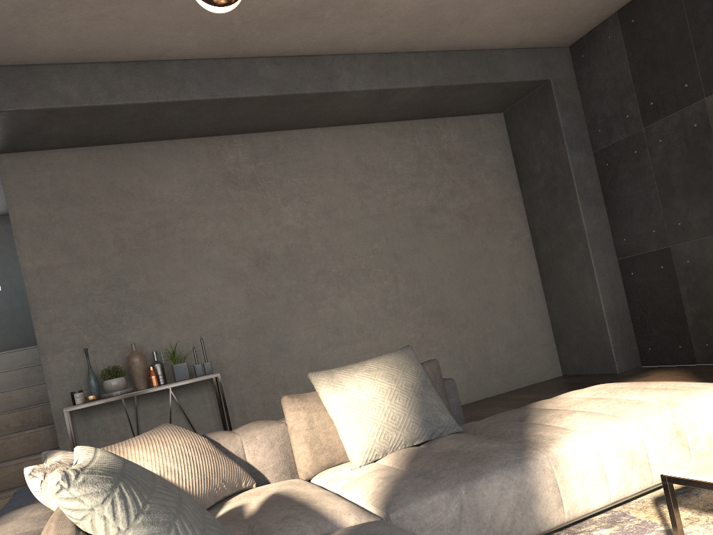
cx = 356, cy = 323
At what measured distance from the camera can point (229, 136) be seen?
5.21 metres

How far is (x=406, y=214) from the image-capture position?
5.77 meters

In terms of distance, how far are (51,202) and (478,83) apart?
11.9ft

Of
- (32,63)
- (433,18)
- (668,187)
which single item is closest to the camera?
(32,63)

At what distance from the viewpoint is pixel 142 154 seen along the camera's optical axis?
493 centimetres

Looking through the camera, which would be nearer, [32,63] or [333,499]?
[333,499]

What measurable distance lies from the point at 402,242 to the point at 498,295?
3.75ft

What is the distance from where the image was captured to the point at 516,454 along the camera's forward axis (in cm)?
218

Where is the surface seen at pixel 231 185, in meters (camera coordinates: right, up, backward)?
(-1.05, 1.16, -5.18)

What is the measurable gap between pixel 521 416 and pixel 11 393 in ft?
14.4

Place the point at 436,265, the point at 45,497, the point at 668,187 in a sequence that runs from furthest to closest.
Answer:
the point at 436,265 > the point at 668,187 > the point at 45,497

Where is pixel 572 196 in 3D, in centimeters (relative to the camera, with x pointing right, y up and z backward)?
(199, 117, -565)

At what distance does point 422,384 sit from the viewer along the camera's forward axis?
2695 millimetres

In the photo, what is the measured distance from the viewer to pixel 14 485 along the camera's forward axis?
14.3 ft

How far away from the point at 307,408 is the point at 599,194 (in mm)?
4212

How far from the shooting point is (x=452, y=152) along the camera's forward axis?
6.02m

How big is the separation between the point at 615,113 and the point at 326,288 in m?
2.96

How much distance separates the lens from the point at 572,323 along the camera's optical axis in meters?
5.98

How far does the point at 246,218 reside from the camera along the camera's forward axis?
5198 millimetres

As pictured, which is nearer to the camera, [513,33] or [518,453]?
[518,453]

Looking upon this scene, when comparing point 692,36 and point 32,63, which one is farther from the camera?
point 692,36

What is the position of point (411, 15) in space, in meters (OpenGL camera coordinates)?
(0.40, 2.25, -4.48)

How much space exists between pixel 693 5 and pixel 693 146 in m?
1.02
